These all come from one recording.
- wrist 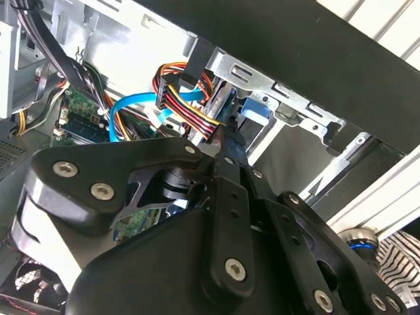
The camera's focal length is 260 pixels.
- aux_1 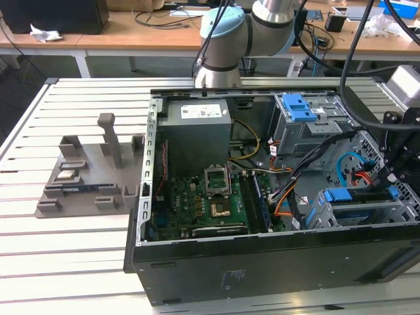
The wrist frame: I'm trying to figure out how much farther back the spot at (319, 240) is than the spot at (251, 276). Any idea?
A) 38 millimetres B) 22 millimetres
A

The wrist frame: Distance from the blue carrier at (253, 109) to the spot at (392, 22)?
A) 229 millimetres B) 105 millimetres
A

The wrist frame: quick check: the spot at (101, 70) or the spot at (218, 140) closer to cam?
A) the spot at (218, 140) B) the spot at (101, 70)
A

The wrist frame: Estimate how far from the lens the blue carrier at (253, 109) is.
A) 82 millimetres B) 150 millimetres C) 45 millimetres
B

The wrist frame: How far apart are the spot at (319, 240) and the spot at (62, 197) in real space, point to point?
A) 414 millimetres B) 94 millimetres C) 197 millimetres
B

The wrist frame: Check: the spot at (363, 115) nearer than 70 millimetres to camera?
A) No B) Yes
A

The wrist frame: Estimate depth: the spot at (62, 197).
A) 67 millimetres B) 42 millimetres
A

